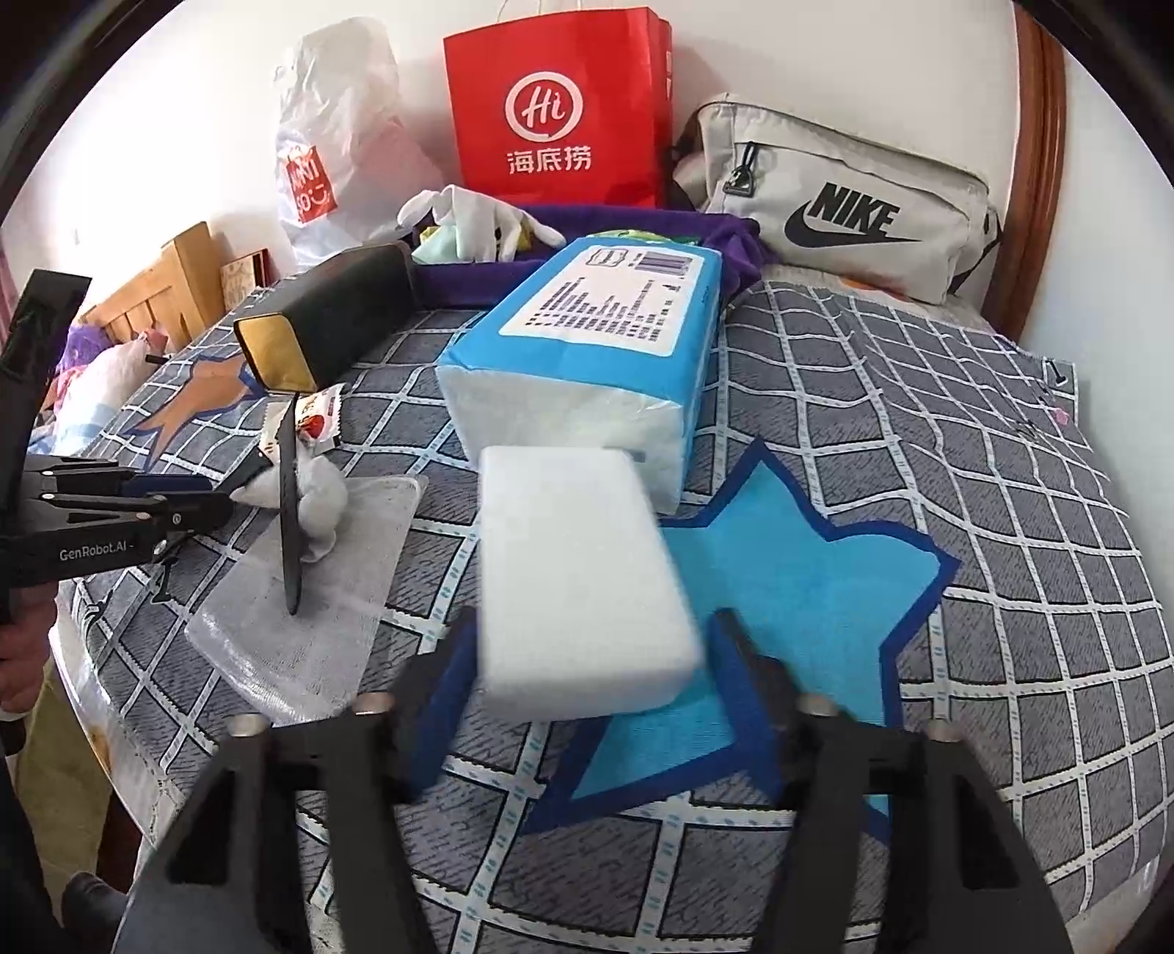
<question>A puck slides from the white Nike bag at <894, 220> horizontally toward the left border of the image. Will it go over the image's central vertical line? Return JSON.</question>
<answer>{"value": "yes"}</answer>
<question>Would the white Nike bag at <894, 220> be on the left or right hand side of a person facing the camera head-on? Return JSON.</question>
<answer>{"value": "left"}</answer>
